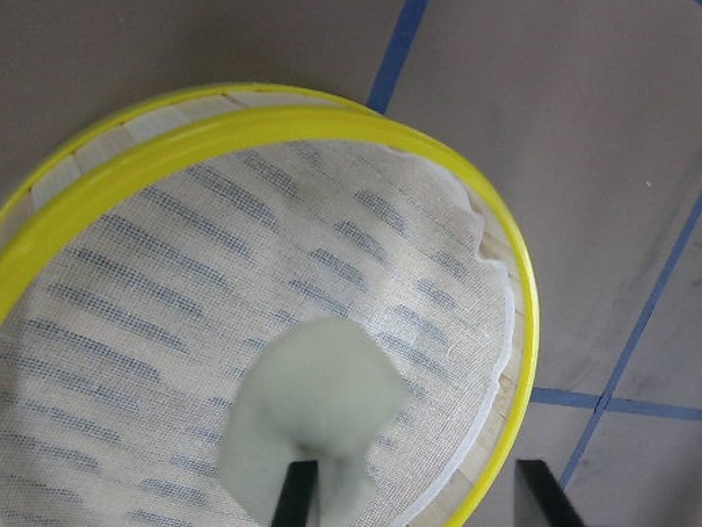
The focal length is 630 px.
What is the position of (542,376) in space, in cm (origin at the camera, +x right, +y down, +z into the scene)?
(11.5, 6.8, 37.4)

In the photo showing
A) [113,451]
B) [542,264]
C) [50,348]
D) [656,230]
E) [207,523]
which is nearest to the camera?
[50,348]

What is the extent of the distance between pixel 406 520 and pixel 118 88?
0.23 m

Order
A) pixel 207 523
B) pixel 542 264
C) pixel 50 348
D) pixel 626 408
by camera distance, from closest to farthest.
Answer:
pixel 50 348 → pixel 207 523 → pixel 542 264 → pixel 626 408

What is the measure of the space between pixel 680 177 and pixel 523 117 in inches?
5.22

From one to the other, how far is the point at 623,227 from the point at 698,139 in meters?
0.07

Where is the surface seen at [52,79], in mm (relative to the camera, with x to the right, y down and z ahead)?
(-97, -60, 207)

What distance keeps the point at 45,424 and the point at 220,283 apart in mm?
75

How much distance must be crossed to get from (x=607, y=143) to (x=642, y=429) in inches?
9.07

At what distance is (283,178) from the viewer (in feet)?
0.74

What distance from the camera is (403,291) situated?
26.5cm

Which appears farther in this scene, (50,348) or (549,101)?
(549,101)

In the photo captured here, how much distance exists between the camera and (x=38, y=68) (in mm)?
204

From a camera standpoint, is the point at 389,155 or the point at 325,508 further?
the point at 325,508

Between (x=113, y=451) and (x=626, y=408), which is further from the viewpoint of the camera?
(x=626, y=408)

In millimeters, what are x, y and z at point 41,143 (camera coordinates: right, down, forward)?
(-103, -40, 212)

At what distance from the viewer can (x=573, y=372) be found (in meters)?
0.39

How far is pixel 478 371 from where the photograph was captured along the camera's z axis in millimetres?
287

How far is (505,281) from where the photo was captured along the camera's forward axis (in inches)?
10.46

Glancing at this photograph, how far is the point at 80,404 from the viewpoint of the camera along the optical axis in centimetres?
22.0

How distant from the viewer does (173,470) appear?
248mm

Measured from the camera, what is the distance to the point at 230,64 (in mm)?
230

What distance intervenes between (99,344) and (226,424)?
6.3 cm
